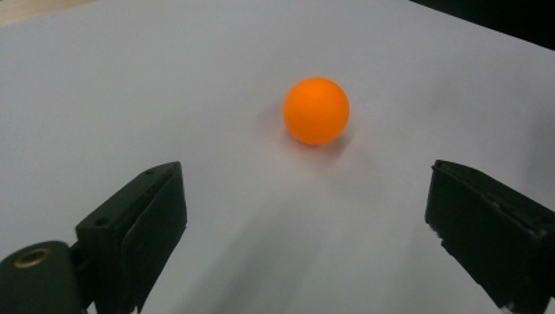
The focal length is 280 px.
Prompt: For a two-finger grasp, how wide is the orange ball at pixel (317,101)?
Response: Approximately 37 mm.

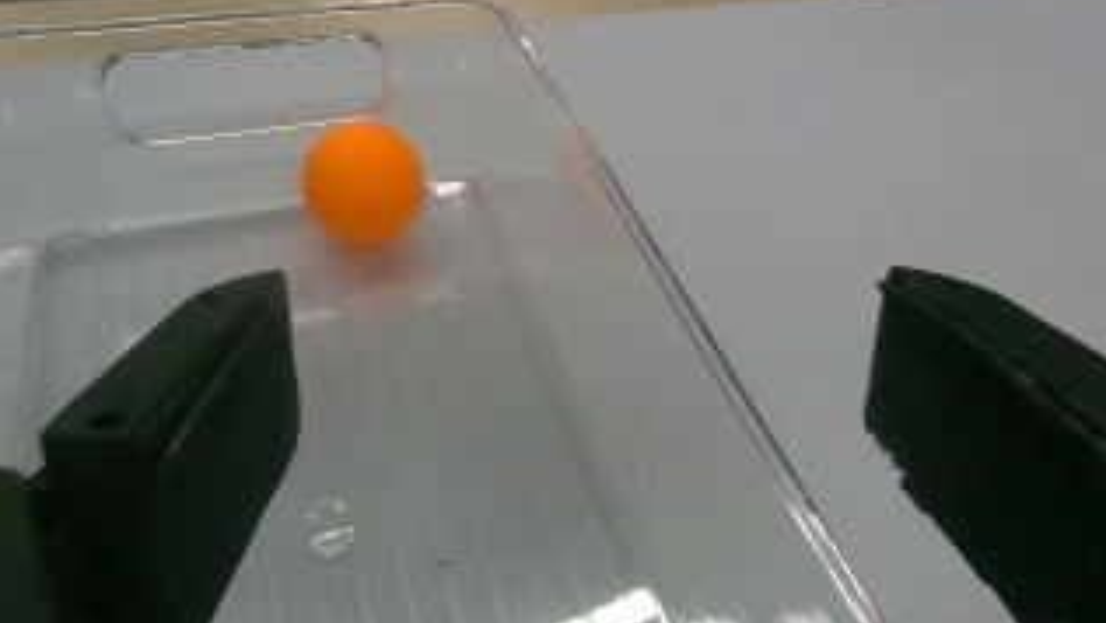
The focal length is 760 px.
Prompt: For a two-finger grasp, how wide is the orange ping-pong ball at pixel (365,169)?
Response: Approximately 37 mm.

